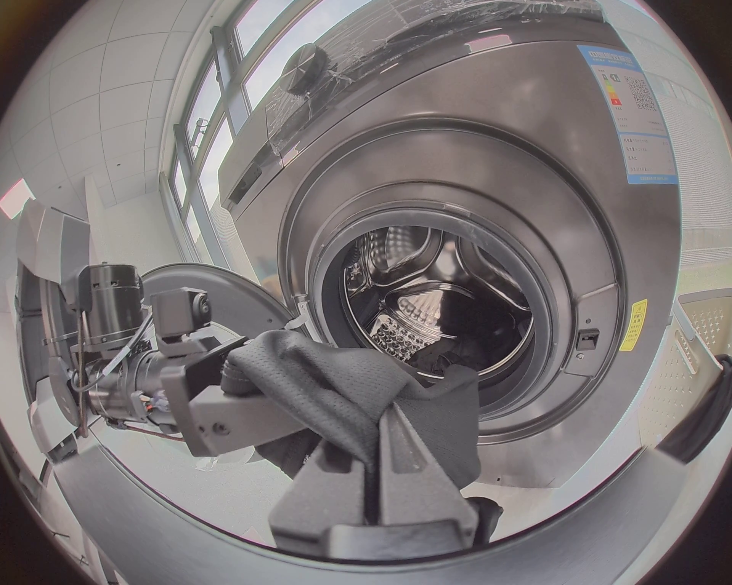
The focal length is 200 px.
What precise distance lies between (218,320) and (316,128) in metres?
0.303

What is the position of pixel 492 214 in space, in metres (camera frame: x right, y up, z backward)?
(0.099, 0.061, -0.135)

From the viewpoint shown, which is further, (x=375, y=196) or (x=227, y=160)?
(x=227, y=160)

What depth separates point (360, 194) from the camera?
188 mm

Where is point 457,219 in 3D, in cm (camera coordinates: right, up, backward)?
(7.4, 5.9, -14.7)

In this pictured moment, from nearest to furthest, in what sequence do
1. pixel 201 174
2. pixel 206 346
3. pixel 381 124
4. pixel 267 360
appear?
1. pixel 267 360
2. pixel 206 346
3. pixel 381 124
4. pixel 201 174

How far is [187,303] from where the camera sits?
10.0cm

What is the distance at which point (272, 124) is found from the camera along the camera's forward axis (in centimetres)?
17.8

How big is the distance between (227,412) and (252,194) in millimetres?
297

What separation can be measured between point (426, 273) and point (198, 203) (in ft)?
8.688

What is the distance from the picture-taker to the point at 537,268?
130mm

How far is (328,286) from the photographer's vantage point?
29.4 centimetres

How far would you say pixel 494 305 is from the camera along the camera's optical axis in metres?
0.448

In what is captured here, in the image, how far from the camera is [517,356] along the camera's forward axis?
0.763ft

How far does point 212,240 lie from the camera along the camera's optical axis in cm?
189.2

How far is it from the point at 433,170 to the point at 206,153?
244.0cm

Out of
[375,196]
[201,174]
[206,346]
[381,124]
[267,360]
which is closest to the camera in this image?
[267,360]

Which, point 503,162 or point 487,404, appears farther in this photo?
point 487,404

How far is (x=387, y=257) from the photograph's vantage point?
552 millimetres

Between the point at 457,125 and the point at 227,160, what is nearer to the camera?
the point at 457,125

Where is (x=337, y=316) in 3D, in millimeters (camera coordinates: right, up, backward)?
(-50, -42, -339)

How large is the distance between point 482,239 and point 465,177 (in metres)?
0.052

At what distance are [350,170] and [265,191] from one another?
14.1 centimetres
